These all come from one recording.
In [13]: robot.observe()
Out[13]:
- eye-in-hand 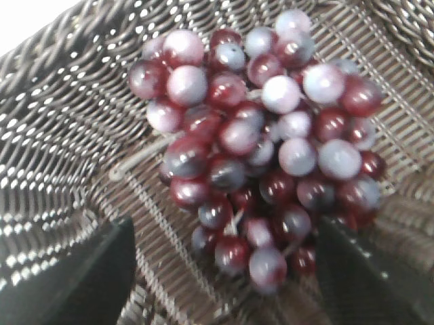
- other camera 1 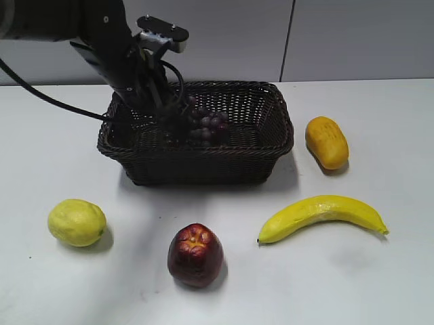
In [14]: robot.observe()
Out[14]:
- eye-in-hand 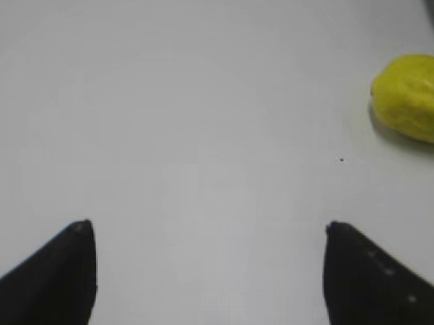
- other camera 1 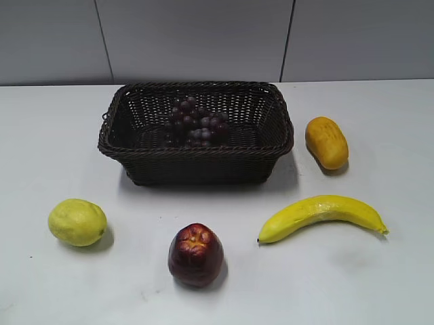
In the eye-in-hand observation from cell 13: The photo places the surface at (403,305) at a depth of 7 cm.
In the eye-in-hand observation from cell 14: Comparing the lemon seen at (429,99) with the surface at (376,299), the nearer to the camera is the surface at (376,299).
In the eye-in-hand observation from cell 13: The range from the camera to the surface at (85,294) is 8 cm.
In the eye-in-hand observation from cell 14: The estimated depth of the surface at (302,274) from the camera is 31 cm.
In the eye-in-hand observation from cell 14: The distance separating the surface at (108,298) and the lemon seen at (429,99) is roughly 26 cm.
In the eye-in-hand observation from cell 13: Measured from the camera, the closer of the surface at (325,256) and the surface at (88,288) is the surface at (88,288).
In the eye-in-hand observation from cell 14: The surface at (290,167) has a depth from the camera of 35 cm.
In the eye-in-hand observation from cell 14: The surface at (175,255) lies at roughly 32 cm from the camera.
